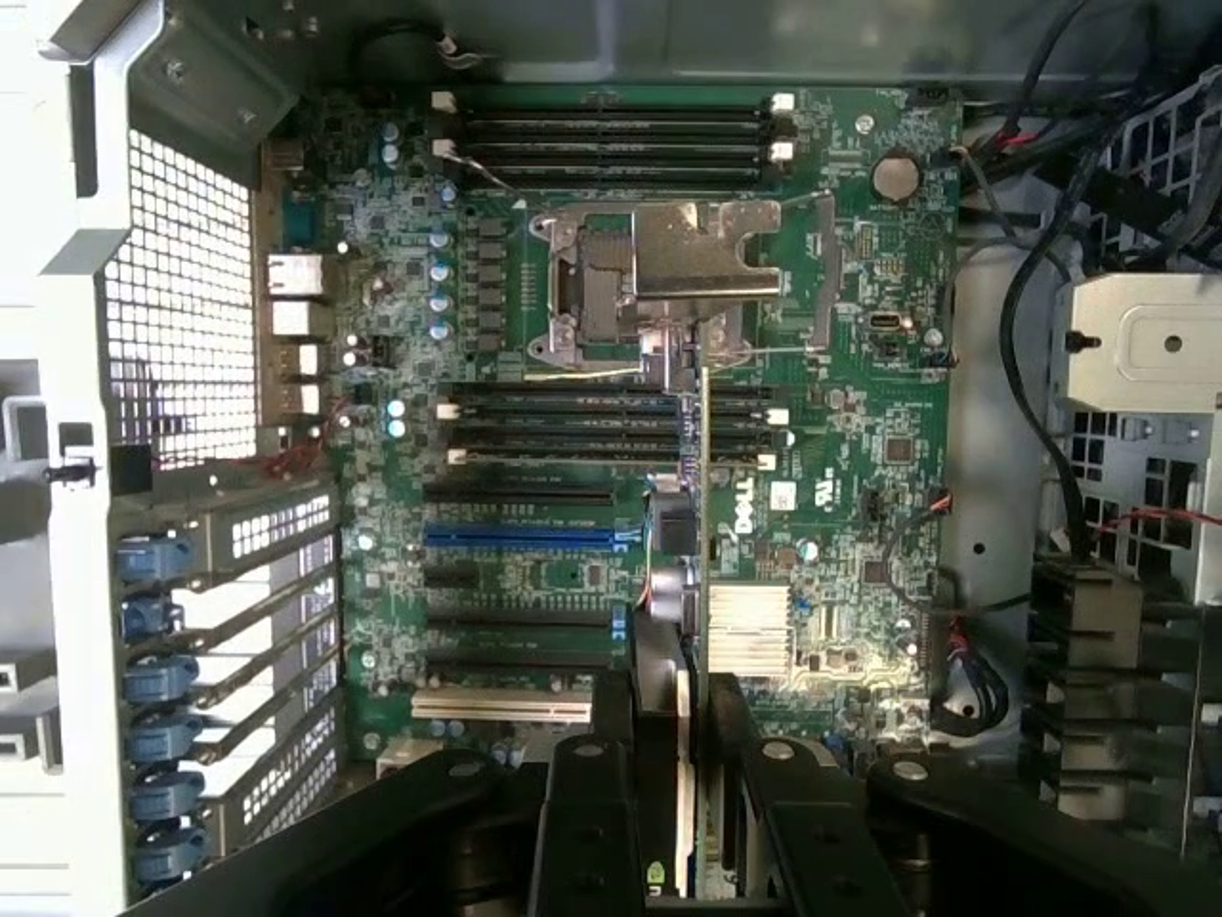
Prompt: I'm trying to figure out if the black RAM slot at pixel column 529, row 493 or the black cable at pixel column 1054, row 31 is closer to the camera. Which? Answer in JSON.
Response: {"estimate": "black cable"}

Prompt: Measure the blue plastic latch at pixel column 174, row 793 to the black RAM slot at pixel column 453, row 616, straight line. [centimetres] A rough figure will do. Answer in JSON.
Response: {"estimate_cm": 13}

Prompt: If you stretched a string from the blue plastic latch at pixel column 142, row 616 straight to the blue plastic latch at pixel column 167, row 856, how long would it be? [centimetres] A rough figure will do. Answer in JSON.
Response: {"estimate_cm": 8}

